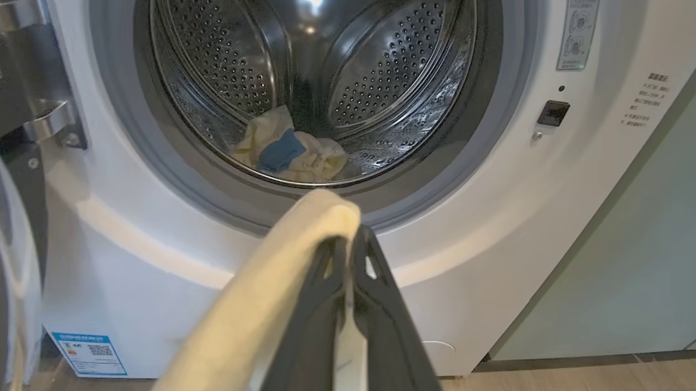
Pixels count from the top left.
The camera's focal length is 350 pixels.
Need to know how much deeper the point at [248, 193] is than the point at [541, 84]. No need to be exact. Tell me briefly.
Around 0.09 m, I think.
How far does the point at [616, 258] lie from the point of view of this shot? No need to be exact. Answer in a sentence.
That's 0.42 m.
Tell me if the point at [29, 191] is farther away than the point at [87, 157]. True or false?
false
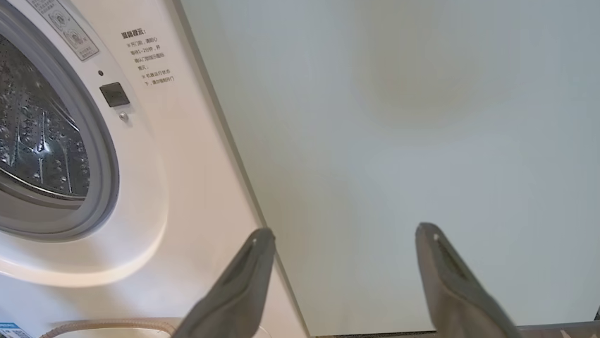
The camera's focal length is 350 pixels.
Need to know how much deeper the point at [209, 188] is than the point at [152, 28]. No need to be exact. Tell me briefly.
Around 0.08 m, I think.
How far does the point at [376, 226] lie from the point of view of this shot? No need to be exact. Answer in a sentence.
That's 0.39 m.
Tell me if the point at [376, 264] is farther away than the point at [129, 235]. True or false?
false
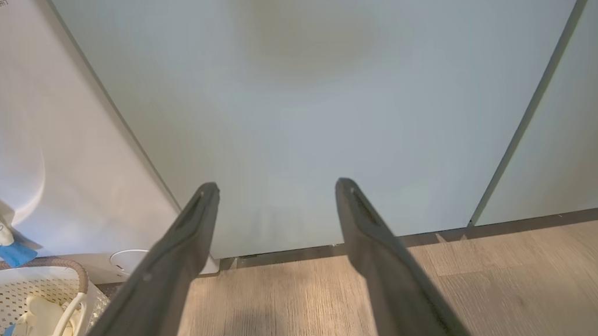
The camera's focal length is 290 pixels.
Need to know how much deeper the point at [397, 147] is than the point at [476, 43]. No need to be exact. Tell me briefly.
Around 0.08 m, I think.
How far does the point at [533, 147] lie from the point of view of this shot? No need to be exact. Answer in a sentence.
That's 0.36 m.
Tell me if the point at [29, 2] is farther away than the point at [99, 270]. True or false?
false
